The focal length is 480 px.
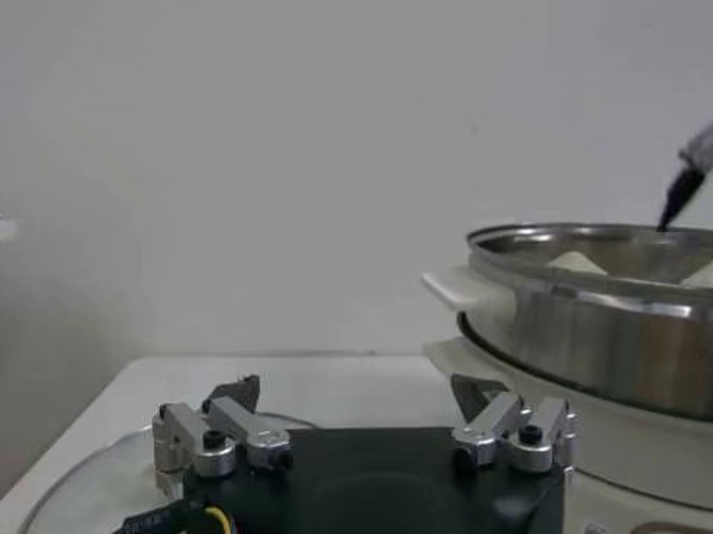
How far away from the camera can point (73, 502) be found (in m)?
0.381

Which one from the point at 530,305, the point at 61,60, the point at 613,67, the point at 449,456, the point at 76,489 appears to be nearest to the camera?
the point at 449,456

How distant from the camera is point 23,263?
0.637m

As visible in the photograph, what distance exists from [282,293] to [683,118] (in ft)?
1.985

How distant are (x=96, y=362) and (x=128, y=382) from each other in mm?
117

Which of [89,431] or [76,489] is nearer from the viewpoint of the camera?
[76,489]

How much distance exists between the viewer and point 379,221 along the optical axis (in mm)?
668

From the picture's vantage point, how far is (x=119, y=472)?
1.381ft

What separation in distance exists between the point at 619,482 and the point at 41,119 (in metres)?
0.723

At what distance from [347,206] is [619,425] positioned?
0.447 m

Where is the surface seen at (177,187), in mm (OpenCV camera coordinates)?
(-242, -107, 633)

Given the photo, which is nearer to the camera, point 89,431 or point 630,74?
point 89,431

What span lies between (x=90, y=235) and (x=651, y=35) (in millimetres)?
797

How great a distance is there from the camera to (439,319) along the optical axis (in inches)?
27.81

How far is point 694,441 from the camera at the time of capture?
26.7 cm

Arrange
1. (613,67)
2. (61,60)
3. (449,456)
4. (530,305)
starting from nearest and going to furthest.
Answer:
(449,456), (530,305), (61,60), (613,67)

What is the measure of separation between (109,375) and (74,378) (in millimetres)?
52

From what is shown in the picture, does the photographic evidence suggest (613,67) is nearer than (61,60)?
No

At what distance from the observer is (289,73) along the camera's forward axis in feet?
2.020

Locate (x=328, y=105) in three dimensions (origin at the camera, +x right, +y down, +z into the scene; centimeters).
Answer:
(-3.7, -21.3, 62.8)

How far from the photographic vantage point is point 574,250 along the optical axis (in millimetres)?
487

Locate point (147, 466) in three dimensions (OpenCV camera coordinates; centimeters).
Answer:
(-19.0, 18.1, 41.9)

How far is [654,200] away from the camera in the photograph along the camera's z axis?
2.291 ft
